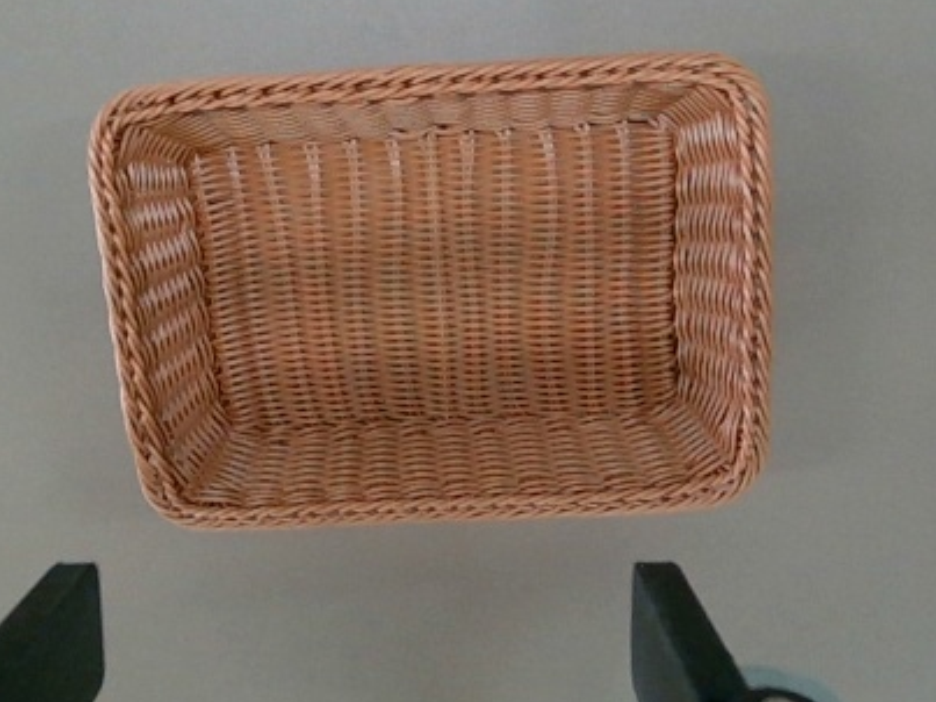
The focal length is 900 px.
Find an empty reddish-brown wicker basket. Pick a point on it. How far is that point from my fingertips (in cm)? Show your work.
Where the fingertips would meet: pixel (368, 583), depth ≈ 16.4 cm
Empty reddish-brown wicker basket: pixel (430, 91), depth ≈ 44.2 cm
Ahead = object depth - fingertip depth = 44.2 - 16.4 = 27.8 cm
Right of the fingertips ≈ 1.3 cm
Down from the fingertips ≈ -13.6 cm
Distance = √(ahead² + right² + down²) = √(27.8² + 1.3² + (-13.6)²) = 31.0 cm
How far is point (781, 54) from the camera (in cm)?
49.3
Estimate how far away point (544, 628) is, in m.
0.563
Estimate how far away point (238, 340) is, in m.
0.530
